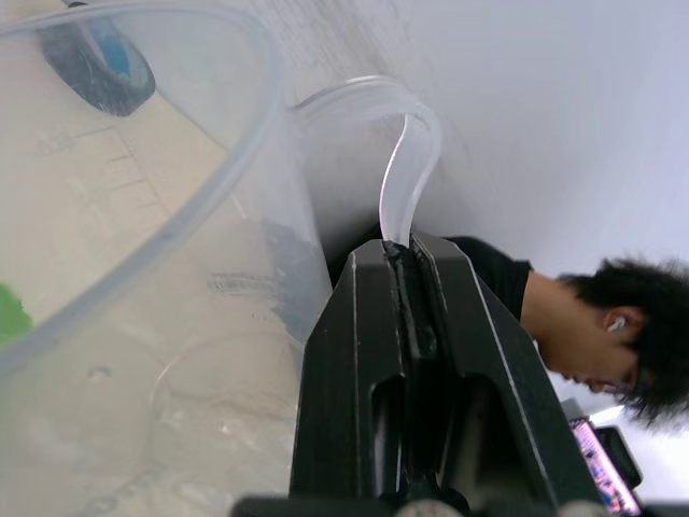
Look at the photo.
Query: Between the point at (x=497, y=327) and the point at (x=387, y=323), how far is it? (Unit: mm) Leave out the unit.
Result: 17
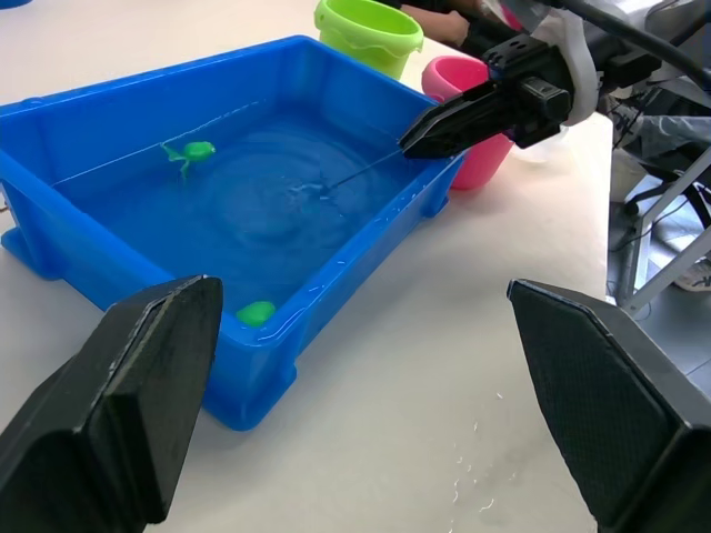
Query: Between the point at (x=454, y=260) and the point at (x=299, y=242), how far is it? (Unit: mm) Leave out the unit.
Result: 112
